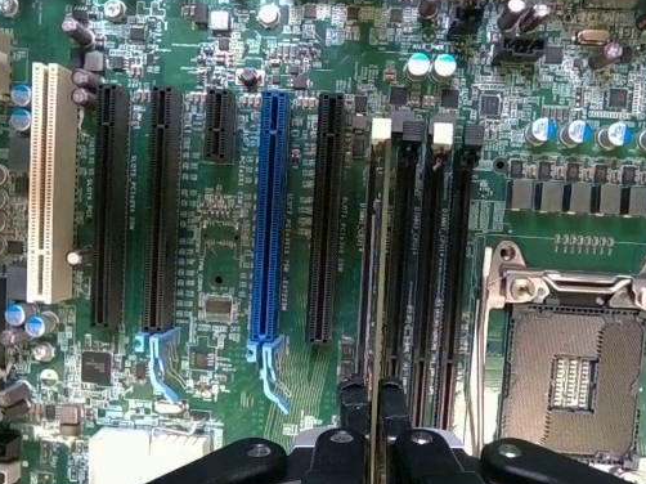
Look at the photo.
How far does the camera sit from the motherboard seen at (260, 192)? The distance from the camera to the motherboard seen at (260, 192) is 18.3 cm.
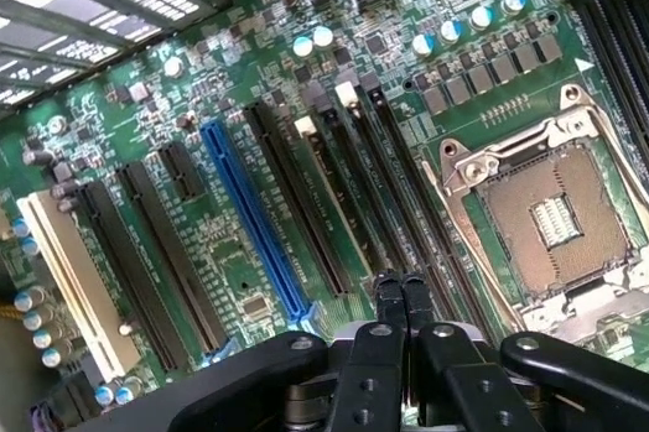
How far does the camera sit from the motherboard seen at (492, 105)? The distance from the camera to the motherboard seen at (492, 105) is 20.8 cm.
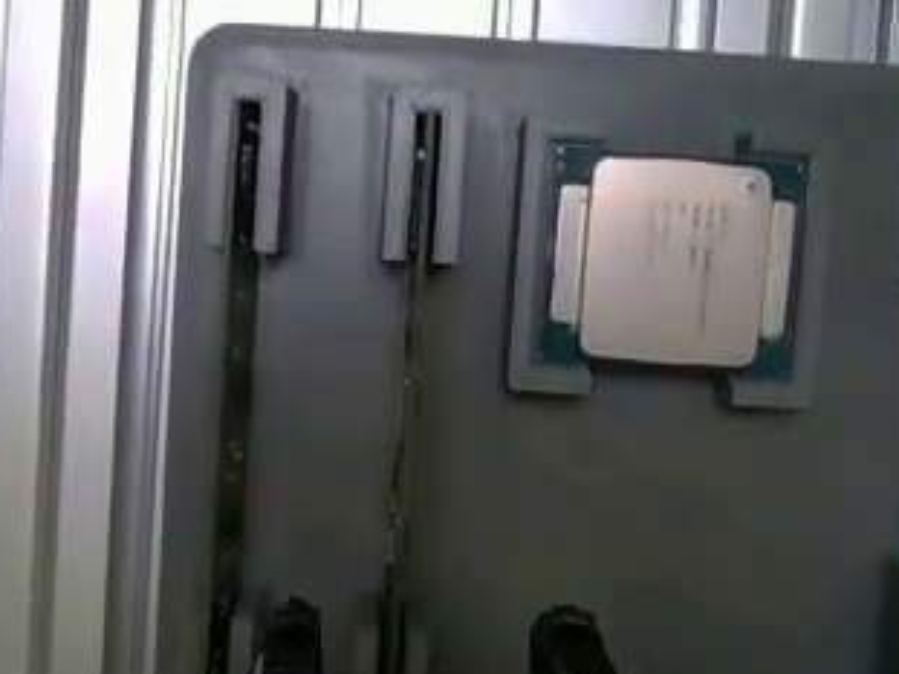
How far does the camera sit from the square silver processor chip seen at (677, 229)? The distance from the camera to the square silver processor chip seen at (677, 229) is 23.3 cm.
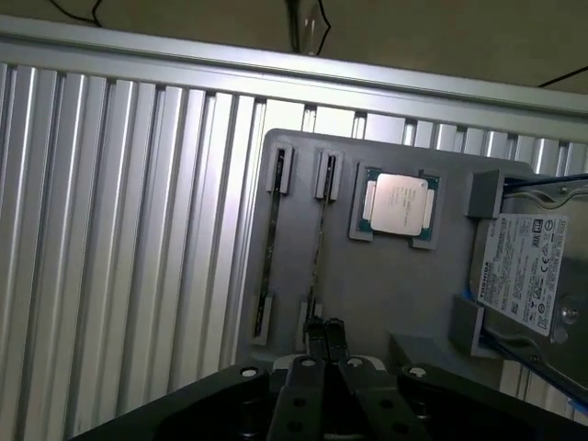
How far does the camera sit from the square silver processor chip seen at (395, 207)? The distance from the camera to the square silver processor chip seen at (395, 207) is 26.0 cm.
